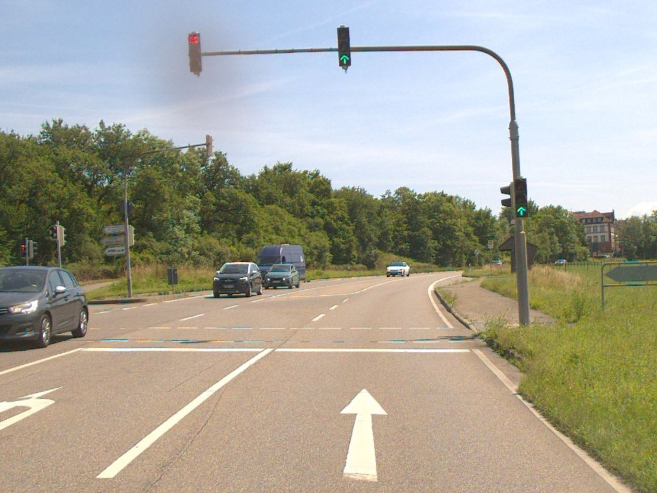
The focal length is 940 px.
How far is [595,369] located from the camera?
10997 mm

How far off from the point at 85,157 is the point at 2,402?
66.4 metres

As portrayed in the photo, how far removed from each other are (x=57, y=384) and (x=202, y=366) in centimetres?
265

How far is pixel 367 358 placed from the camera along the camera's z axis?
49.6 feet

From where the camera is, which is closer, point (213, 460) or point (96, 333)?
point (213, 460)

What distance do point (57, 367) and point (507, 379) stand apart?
21.8 feet

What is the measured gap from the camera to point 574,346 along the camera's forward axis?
12210mm

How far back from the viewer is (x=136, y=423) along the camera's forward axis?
9.21m

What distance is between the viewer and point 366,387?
1175 centimetres

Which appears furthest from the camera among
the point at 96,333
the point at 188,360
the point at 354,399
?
the point at 96,333

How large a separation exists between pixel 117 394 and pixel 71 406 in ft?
3.17

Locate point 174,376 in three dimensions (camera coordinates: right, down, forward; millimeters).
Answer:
(-2095, 1686, 12900)

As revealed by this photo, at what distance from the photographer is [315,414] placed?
31.6 ft

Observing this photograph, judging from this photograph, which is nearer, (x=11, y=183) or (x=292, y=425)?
(x=292, y=425)

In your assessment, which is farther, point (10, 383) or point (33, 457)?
point (10, 383)

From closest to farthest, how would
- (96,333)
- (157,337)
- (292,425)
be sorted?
(292,425) → (157,337) → (96,333)

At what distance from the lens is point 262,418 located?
939 cm

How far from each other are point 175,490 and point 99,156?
72.8 metres

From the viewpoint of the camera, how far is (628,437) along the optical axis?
24.8 ft

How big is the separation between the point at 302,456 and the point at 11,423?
128 inches

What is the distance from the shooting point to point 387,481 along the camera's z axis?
21.8ft

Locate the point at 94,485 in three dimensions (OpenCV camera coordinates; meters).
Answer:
(-1.64, 1.59, 6.66)

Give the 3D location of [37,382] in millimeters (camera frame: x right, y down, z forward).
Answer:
(-3806, 1689, 12512)
